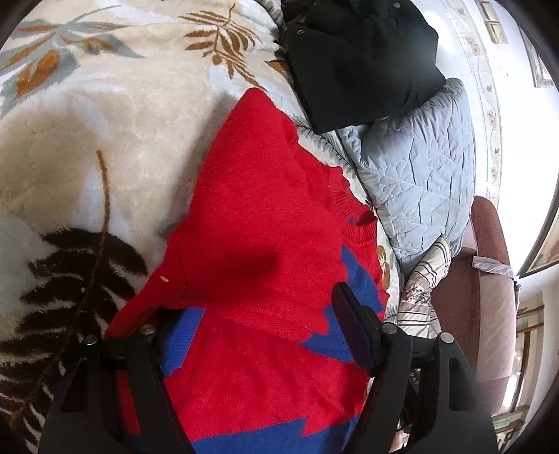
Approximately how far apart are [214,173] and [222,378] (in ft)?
0.413

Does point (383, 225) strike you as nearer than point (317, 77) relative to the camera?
No

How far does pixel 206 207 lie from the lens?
0.107 metres

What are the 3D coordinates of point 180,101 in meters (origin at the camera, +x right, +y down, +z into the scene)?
(-0.064, -0.092, 0.126)

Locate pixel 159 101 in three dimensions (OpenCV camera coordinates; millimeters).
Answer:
(-73, -85, 112)

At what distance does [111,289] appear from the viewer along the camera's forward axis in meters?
0.082

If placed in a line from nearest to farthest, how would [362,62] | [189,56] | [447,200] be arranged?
1. [189,56]
2. [362,62]
3. [447,200]

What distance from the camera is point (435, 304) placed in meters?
0.627

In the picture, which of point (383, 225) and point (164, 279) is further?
point (383, 225)

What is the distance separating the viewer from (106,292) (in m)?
0.079

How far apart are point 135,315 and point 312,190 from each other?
191 mm

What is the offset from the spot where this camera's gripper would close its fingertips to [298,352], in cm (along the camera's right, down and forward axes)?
(2.7, 7.7, 3.8)

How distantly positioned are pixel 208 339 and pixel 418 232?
1.816 ft

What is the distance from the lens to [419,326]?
478 mm

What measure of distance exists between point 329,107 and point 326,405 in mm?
387

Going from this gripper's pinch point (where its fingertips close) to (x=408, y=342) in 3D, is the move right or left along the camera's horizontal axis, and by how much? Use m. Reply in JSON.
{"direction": "right", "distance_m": 0.054}

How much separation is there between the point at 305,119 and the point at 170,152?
8.47 inches

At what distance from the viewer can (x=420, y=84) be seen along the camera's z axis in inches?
9.87

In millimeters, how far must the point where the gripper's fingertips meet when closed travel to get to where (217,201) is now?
59

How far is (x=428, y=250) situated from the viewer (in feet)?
1.724

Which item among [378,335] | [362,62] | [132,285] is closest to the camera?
[378,335]

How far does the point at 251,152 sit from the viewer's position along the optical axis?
12.6cm

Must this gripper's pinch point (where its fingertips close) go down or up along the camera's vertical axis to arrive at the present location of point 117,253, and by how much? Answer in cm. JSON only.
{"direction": "up", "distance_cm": 2.2}

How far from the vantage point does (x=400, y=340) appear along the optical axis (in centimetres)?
6.2

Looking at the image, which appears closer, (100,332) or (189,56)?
(100,332)

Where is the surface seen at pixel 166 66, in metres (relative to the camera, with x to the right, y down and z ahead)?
(-0.078, -0.123, 0.115)

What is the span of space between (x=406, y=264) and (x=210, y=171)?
25.82 inches
